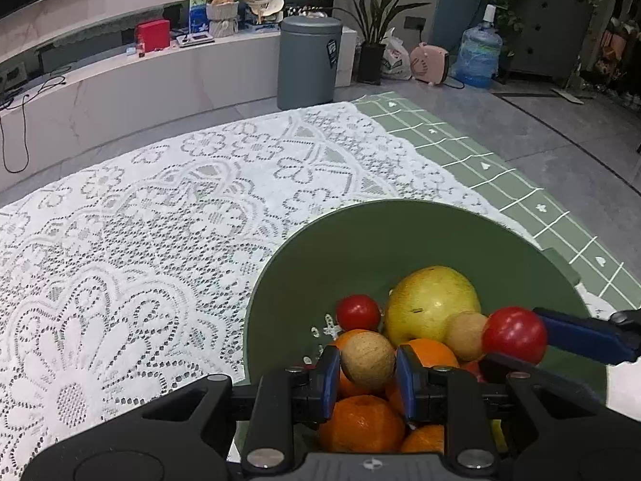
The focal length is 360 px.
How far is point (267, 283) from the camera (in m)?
0.17
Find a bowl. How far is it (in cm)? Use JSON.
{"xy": [360, 248], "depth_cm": 23.0}
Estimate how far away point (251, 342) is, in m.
0.15
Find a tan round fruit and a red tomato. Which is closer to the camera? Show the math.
Tan round fruit: at (464, 326), depth ~ 18.8 cm
Red tomato: at (515, 333), depth ~ 14.2 cm
Compare the depths: 14.2 < 18.8
Closer: red tomato
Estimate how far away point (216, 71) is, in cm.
119.0
